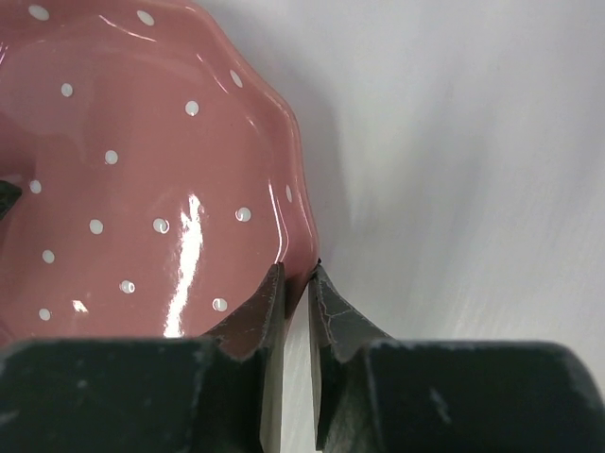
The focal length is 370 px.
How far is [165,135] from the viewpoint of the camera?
0.501 feet

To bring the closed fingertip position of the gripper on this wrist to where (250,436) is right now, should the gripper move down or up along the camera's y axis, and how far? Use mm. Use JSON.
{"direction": "down", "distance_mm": 21}

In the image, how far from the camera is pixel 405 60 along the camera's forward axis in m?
0.147

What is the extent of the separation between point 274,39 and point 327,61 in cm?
2.4

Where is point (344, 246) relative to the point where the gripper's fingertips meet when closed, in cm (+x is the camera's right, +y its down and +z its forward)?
(2.0, -0.9, 1.1)

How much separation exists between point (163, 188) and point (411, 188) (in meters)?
0.105

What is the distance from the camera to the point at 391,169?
15.4 cm

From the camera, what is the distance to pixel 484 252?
0.501 ft

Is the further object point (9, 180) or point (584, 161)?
point (9, 180)

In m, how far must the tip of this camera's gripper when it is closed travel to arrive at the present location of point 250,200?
0.035

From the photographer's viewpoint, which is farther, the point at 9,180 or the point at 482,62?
the point at 9,180

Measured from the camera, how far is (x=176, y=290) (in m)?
0.164

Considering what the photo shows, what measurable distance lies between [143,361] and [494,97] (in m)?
0.157

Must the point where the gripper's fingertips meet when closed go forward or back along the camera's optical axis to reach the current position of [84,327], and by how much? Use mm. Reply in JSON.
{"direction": "forward", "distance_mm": 23}

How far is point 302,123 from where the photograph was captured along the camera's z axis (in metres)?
0.155

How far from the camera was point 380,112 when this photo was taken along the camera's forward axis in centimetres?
15.1

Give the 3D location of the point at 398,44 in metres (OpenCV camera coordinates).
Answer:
(0.038, -0.073, 0.146)

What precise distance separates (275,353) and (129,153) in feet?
0.366

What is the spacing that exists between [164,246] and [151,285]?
0.019 m

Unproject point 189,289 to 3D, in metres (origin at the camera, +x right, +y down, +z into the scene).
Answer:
(-0.050, 0.027, 0.163)

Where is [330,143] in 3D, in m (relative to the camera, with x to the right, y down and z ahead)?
(0.012, -0.035, 0.155)

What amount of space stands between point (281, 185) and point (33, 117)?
112 mm

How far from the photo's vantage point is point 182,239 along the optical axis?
159mm

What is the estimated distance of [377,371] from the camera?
36 millimetres
